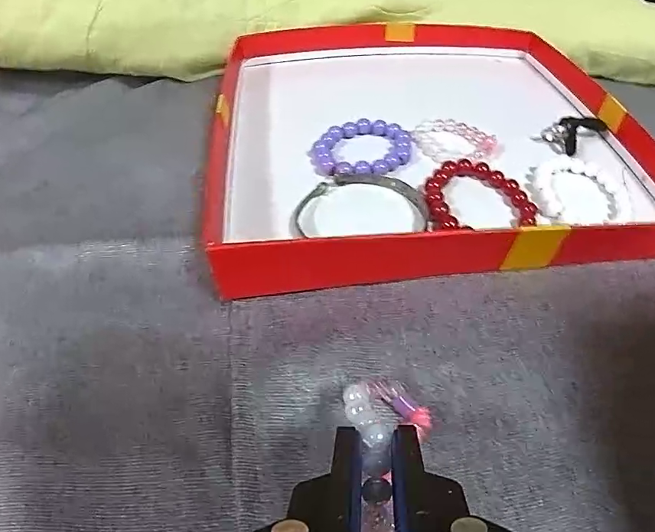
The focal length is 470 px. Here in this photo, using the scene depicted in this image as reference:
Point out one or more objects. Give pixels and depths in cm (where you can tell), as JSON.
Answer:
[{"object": "red box", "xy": [457, 259], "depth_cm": 19.4}, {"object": "purple bracelet", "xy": [362, 147]}, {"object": "pastel bead bracelet", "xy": [369, 406]}]

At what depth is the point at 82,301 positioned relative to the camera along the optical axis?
0.198m

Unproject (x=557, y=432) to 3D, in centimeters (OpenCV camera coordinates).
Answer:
(8.3, 5.9, 14.7)

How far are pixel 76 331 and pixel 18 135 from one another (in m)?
0.247

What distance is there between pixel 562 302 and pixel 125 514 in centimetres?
19.5

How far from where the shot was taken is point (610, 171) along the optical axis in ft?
0.866

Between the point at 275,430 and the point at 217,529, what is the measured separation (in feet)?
0.131

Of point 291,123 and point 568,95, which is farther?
point 568,95

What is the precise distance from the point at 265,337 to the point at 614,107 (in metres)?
0.288

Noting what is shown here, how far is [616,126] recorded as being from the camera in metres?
0.281

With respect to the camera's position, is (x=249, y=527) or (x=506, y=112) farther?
(x=506, y=112)

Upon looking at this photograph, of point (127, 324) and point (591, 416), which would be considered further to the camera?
point (127, 324)

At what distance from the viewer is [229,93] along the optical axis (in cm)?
29.6

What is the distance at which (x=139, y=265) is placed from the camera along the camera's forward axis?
0.705 feet

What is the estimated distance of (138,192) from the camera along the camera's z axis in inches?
10.12

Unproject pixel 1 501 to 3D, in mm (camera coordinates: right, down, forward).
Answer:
(-125, 82, 128)

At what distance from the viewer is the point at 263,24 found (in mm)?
361

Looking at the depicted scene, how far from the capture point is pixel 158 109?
1.103 ft
